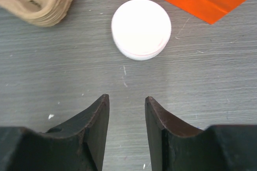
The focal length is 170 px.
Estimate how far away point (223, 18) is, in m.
0.306
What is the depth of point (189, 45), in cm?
30.3
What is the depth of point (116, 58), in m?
0.302
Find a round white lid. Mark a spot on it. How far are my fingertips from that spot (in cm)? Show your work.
Where the fingertips would meet: at (126, 100), depth ≈ 14.9 cm
Round white lid: at (141, 28), depth ≈ 25.9 cm
Ahead = object depth - fingertip depth = 25.9 - 14.9 = 11.0 cm
Right of the fingertips ≈ 2.0 cm
Down from the fingertips ≈ -9.6 cm
Distance = sqrt(ahead^2 + right^2 + down^2) = sqrt(11.0^2 + 2.0^2 + (-9.6)^2) = 14.7 cm
